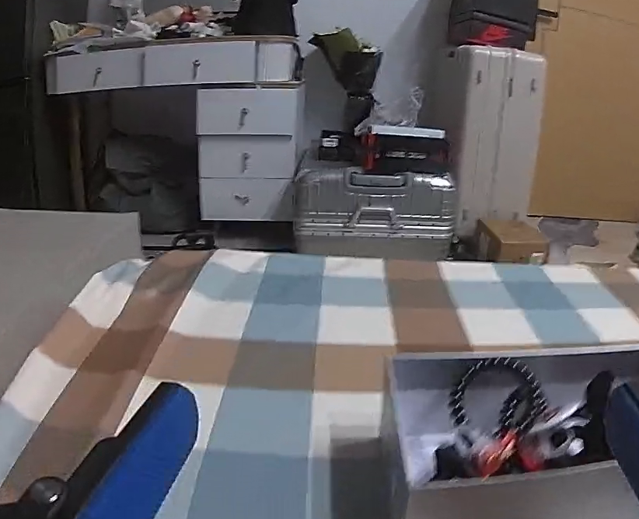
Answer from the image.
(1) distance camera the spot at pixel x=185, y=226
Solution: The spot at pixel x=185, y=226 lies at roughly 1.73 m from the camera.
(2) distance camera the spot at pixel x=59, y=205
Solution: The spot at pixel x=59, y=205 lies at roughly 1.75 m from the camera.
(3) distance camera the spot at pixel x=501, y=369
Solution: The spot at pixel x=501, y=369 lies at roughly 0.25 m from the camera.
(4) distance camera the spot at pixel x=636, y=82
Solution: The spot at pixel x=636, y=82 lies at roughly 1.80 m from the camera.
